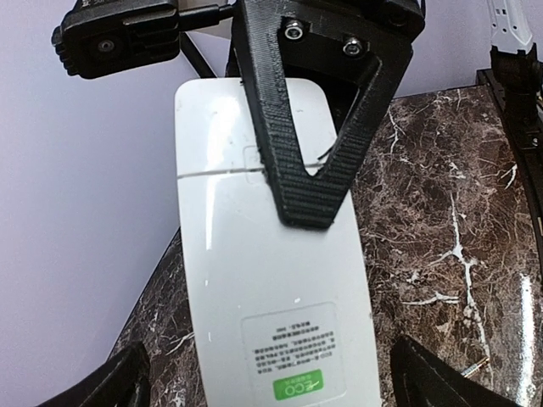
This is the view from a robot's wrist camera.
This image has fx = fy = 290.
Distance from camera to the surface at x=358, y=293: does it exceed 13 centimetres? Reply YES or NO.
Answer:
NO
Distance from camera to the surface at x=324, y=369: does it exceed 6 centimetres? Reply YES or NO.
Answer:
YES
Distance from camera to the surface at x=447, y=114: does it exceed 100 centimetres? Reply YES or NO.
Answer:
NO
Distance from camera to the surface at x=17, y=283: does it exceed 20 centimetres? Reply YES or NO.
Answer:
YES
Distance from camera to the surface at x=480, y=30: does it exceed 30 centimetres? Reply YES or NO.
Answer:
YES
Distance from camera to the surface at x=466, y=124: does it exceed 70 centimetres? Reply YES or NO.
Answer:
NO
